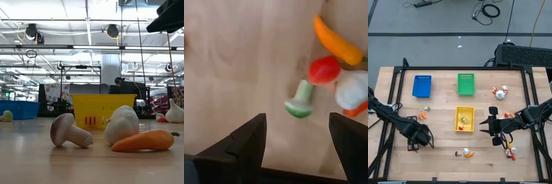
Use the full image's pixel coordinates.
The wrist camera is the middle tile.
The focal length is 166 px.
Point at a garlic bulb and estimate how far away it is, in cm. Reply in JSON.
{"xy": [355, 88], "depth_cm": 13.1}
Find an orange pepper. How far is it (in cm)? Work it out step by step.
Pixel: (337, 45)
Opposite edges: (313, 24), (360, 64)
Size in the image = √((360 − 313)² + (64 − 24)²) = 62 px
Actual size ≈ 5.1 cm
Distance = focal length × actual size ÷ size in the image = 166 × 5.1 ÷ 62 = 13.7 cm
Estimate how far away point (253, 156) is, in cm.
8.0
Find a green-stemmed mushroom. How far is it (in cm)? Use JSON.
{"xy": [301, 102], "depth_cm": 15.3}
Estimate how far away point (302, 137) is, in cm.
19.7
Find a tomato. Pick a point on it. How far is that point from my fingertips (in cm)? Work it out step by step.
Where the fingertips would meet: at (296, 122), depth ≈ 11.0 cm
Tomato: at (324, 70), depth ≈ 13.3 cm
Ahead = object depth − fingertip depth = 13.3 − 11.0 = 2.3 cm
Right of the fingertips ≈ 2.4 cm
Down from the fingertips ≈ -3.8 cm
Distance = √(ahead² + right² + down²) = √(2.3² + 2.4² + (-3.8)²) = 5.0 cm
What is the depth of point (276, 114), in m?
0.183
